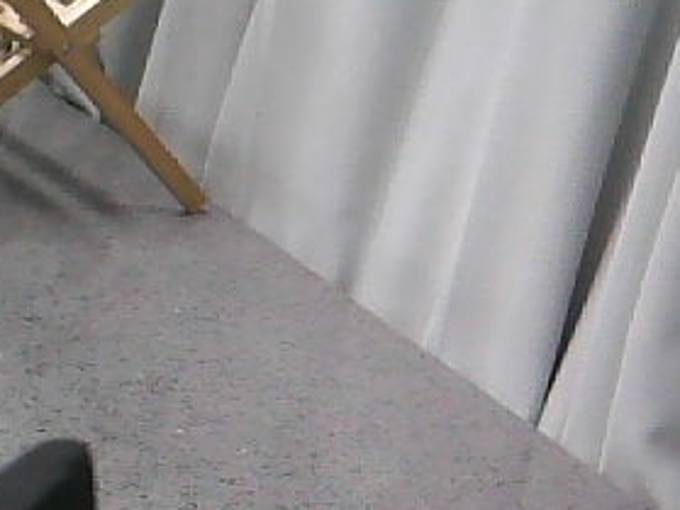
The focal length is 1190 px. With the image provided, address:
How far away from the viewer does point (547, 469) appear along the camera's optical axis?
2.369 ft

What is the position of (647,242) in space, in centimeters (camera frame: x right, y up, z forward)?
(17.9, 0.7, 68.1)

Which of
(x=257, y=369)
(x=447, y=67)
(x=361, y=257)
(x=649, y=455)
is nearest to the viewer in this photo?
(x=649, y=455)

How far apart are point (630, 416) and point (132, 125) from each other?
0.410 m

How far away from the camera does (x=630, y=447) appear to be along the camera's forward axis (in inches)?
27.86

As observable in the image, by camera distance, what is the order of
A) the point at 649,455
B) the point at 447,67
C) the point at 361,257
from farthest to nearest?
the point at 361,257 → the point at 447,67 → the point at 649,455

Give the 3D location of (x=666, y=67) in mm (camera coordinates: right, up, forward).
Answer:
(199, 115, 707)

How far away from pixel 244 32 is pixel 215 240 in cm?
16.5

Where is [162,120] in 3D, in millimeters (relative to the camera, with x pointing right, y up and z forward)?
(-148, 113, 1029)

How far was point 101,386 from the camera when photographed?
0.699 meters

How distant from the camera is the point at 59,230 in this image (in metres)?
0.878

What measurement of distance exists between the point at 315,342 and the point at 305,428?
11.0 cm

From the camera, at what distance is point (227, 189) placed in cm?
98.0

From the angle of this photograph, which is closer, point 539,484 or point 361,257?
point 539,484

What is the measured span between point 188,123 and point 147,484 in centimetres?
44.8

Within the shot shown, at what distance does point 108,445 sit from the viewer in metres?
0.647

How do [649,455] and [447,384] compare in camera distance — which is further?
[447,384]

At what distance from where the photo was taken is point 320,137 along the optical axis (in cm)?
90.0

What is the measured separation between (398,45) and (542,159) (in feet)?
0.539

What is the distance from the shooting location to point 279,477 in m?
0.652

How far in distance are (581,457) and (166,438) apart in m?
0.256

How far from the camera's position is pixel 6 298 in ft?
2.520

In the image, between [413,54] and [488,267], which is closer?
[488,267]
